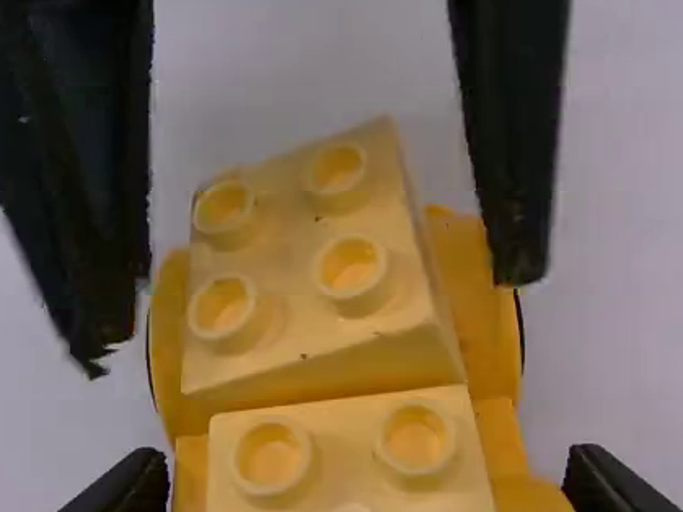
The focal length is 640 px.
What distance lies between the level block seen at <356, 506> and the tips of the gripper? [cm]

2.8

